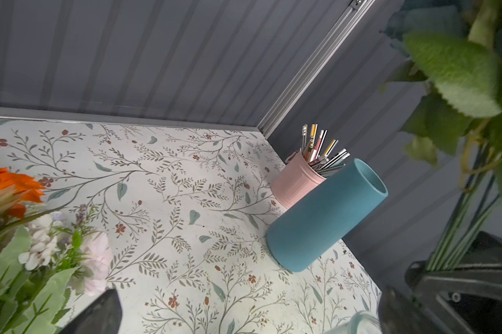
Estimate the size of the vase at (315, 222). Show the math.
Physical span ≈ 21.8 cm
Edges: (274, 258), (374, 172)
Span in the image = sqrt((374 - 274)^2 + (258 - 172)^2) = 132 px
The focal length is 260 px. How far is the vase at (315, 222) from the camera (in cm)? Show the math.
Distance from the camera = focal length * physical span / span in the image = 260 * 21.8 / 132 = 42.9 cm
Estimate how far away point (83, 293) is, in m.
0.273
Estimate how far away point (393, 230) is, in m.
0.646
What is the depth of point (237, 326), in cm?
34.9
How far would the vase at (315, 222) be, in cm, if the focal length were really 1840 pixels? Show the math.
Distance from the camera = focal length * physical span / span in the image = 1840 * 21.8 / 132 = 303.9 cm
